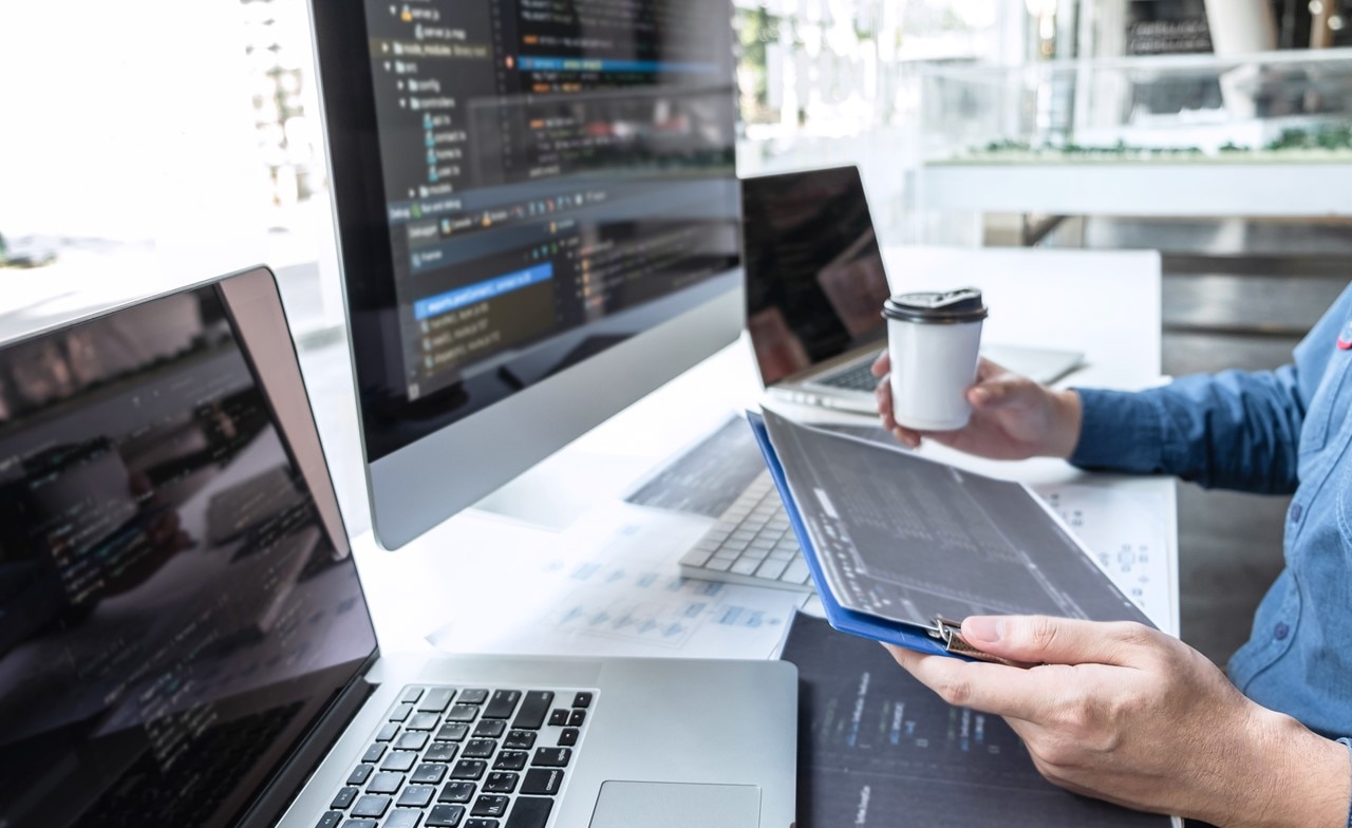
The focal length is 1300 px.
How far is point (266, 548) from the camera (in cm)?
67.2
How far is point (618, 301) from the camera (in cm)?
105.3
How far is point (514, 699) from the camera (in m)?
0.696
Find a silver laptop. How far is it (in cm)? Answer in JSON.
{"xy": [831, 292], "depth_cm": 134.1}
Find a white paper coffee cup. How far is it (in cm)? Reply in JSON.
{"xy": [933, 356], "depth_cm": 95.0}
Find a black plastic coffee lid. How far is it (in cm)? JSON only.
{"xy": [937, 307], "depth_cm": 91.4}
